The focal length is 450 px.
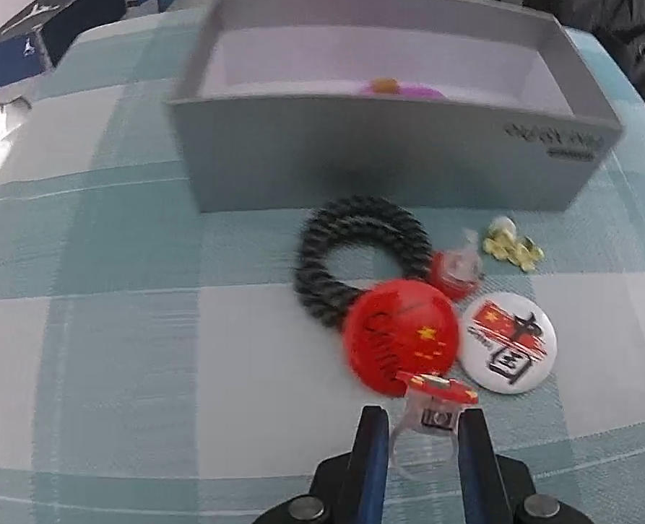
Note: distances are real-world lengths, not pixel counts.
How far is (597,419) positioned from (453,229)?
104 mm

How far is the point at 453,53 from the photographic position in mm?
223

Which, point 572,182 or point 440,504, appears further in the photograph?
point 572,182

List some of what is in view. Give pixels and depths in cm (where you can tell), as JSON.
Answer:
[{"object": "checked tablecloth", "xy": [132, 329], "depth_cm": 16.6}, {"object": "red round badge", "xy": [403, 340], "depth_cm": 14.9}, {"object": "black spiral hair tie", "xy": [360, 257]}, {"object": "white badge", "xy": [511, 347], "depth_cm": 15.6}, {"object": "grey open box", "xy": [392, 149], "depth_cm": 16.6}]

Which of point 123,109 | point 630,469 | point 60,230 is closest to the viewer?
point 630,469

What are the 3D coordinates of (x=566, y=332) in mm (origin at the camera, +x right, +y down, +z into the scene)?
(102, 29, 166)

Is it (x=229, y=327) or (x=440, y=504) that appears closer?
(x=440, y=504)

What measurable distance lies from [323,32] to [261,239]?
0.385ft

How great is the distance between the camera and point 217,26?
0.641 ft

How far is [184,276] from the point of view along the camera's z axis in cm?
17.8

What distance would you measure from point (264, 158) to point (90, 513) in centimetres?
14.8

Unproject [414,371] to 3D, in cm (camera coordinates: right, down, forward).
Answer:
(3.2, 3.8, 14.9)

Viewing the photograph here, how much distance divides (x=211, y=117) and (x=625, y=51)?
441 mm

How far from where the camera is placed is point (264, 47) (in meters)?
0.221

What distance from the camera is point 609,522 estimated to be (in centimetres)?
12.1

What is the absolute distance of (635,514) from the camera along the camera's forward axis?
0.121 metres

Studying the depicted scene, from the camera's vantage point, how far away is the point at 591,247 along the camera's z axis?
0.188m

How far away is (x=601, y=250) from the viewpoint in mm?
188
